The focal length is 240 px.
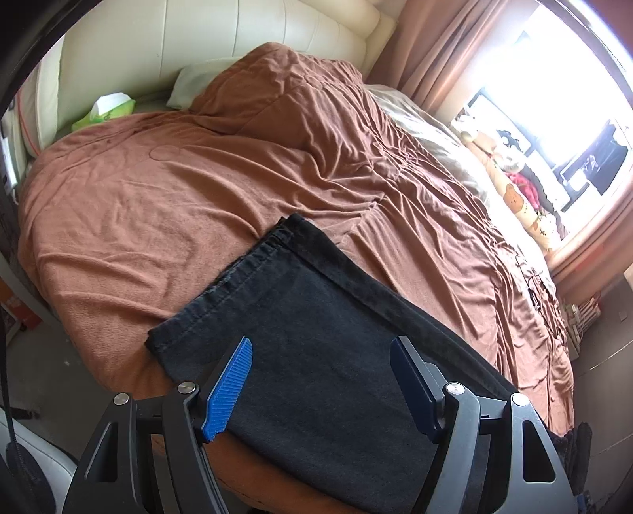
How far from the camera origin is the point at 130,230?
0.707ft

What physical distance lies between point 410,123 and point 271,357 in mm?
1016

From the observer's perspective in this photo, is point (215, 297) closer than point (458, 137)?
Yes

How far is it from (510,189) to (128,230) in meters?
1.83

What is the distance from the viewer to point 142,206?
238 millimetres

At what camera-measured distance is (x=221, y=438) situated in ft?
0.50

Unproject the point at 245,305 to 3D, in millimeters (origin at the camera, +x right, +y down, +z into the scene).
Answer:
(-68, 29, 223)

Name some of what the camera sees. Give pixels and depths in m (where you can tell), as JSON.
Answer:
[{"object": "green tissue box", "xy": [106, 111]}, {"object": "brown blanket", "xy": [165, 206], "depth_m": 0.255}, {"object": "cream headboard", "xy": [237, 40]}, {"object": "pillow", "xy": [193, 83], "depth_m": 0.350}]

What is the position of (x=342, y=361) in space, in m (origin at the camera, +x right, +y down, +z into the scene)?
(0.025, 0.088, 0.238)

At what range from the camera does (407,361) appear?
0.298ft

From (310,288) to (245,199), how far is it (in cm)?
14.9

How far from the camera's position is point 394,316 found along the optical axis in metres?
0.30

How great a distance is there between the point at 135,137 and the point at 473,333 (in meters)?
0.71

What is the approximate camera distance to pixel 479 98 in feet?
4.69

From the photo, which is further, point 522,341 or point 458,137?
point 458,137

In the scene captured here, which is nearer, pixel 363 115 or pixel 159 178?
pixel 159 178

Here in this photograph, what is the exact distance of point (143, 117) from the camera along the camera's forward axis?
11.52 inches

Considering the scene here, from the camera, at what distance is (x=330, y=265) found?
0.983 ft
